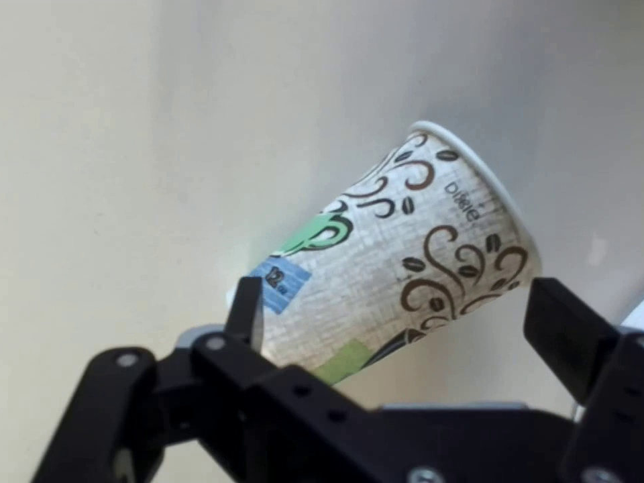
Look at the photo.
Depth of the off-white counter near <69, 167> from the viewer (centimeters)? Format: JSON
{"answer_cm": 21.8}
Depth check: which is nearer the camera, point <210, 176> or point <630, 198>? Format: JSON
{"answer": "point <210, 176>"}
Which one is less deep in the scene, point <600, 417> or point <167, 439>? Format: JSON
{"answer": "point <600, 417>"}
